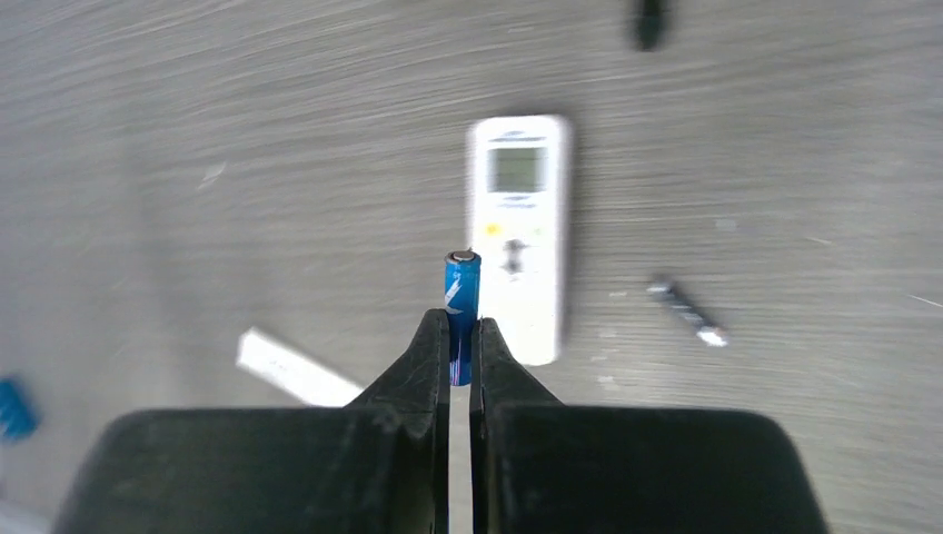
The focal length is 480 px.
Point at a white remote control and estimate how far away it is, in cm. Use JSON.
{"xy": [518, 145], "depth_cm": 24.7}
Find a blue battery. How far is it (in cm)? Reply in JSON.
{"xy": [463, 261], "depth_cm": 13.9}
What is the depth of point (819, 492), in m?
0.24
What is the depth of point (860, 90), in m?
0.21
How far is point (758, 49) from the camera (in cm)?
21.9
